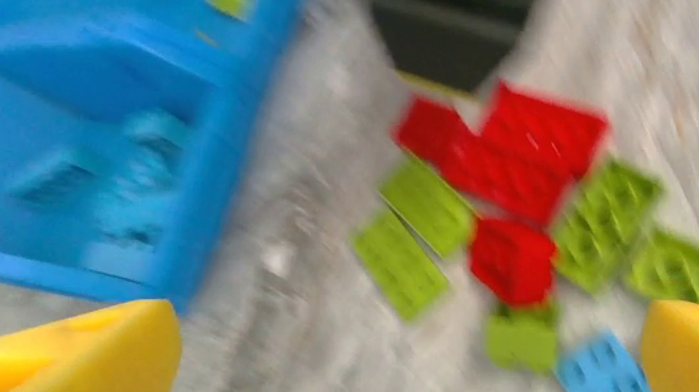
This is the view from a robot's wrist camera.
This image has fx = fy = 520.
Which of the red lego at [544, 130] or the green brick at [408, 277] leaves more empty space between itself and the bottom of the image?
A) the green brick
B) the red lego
B) the red lego
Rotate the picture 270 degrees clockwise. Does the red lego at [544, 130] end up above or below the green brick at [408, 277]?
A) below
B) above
B) above
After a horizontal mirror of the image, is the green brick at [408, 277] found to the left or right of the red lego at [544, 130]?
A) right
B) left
A) right
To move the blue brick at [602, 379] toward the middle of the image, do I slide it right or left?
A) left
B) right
A) left
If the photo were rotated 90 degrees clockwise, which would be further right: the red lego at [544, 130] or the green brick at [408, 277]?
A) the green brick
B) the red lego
B) the red lego
